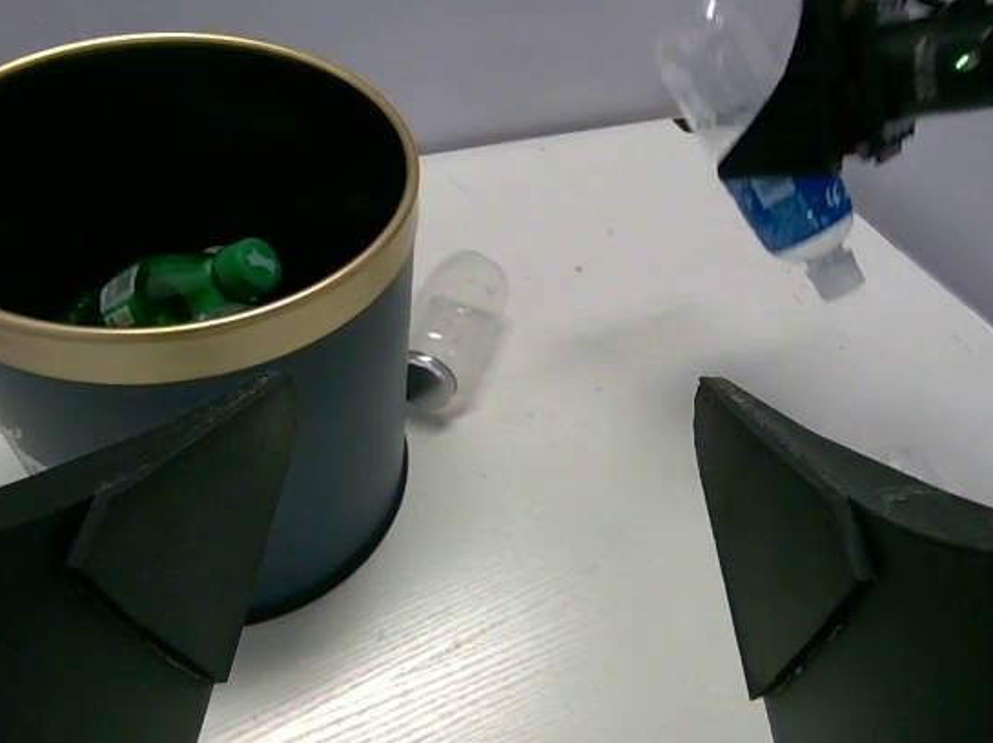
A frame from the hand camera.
From where the camera sits, is the green bottle @ column 175, row 288 farther or closer than the small bottle @ column 460, row 306?
=> closer
Quick one: in the image, is the green bottle @ column 175, row 288 right of the blue-labelled bottle @ column 718, row 68 or left of it?
=> left
Take the small bottle @ column 460, row 306 as the reference point: in the frame, is the blue-labelled bottle @ column 718, row 68 up or down from it?
=> up
With the wrist camera held in place, toward which side should the blue label be moved to centre it horizontally in the image?
=> left
Does the blue label come in narrower than 3 centimetres? (Y/N)
=> N.
To place the small bottle @ column 460, row 306 at the blue-labelled bottle @ column 718, row 68, which direction across the image would it travel, left or right?
=> right
